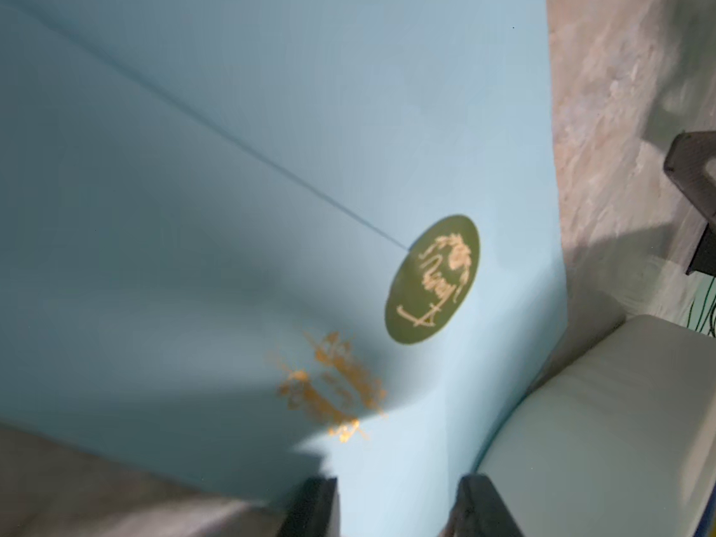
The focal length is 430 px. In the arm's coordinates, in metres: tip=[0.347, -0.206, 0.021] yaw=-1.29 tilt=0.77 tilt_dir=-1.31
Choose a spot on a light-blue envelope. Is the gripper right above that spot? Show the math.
Light-blue envelope: at (126, 126)
Where the gripper would land: (359, 454)
Gap right in the image ~ -0.030 m
Gap up in the image ~ 0.079 m
Image right, in the arm's axes = (cos(yaw), sin(yaw)) = (cos(-1.29), sin(-1.29)) = (0.277, -0.961)
Image up, in the arm's axes = (-sin(yaw), cos(yaw)) = (0.961, 0.277)
Move = gap right * image right + gap up * image up = -0.030 * (0.277, -0.961) + 0.079 * (0.961, 0.277) = (0.068, 0.051) m
New position = tip + move = (0.347, -0.206) + (0.068, 0.051) = (0.415, -0.155) m
Distance to move = sqrt(0.068**2 + 0.051**2) = 0.085 m
Lined up (within 0.02 m)? 0.085 >= 0.02, so no
